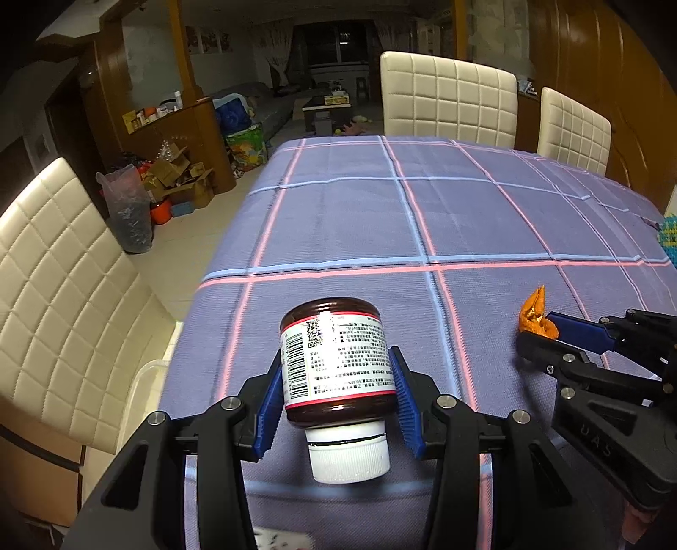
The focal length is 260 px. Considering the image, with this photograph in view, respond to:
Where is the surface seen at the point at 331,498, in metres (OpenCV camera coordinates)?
(-0.004, 0.115, 0.108)

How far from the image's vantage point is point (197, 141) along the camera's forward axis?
5.404ft

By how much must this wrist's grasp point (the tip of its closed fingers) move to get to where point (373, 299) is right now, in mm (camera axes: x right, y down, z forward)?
(27, -26, 65)

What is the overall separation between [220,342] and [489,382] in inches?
7.62

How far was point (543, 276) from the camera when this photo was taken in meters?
0.20

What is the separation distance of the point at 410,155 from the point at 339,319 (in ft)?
1.28

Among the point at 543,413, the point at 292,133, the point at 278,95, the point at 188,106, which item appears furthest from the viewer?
the point at 278,95

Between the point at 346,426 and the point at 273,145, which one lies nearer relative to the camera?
the point at 346,426

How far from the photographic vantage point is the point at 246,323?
0.623ft

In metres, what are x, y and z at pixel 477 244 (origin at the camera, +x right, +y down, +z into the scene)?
(0.137, -0.042, 0.229)

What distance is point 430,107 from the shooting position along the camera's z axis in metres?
0.52

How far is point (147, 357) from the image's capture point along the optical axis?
46.5 centimetres

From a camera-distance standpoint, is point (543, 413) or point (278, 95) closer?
point (543, 413)

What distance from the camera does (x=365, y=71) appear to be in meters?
4.32

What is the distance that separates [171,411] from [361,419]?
150mm

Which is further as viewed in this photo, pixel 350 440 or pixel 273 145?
pixel 273 145

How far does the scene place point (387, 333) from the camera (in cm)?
17.6

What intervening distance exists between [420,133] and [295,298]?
596mm

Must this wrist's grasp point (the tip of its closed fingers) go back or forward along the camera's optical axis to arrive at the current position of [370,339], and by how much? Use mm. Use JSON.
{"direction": "back", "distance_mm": 37}

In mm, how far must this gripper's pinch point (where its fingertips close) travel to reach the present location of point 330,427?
52

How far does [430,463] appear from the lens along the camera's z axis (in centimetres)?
11.5

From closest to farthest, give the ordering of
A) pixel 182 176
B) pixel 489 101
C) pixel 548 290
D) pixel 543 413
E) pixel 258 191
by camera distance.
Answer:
1. pixel 543 413
2. pixel 548 290
3. pixel 258 191
4. pixel 489 101
5. pixel 182 176

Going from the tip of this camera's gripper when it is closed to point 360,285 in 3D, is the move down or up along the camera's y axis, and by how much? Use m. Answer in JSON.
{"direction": "up", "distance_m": 0.036}

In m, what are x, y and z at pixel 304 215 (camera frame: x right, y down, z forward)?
(-0.038, -0.079, 0.278)

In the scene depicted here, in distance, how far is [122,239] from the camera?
1.55 m

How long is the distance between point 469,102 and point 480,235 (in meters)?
0.54

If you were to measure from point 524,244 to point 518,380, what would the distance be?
15.9 cm
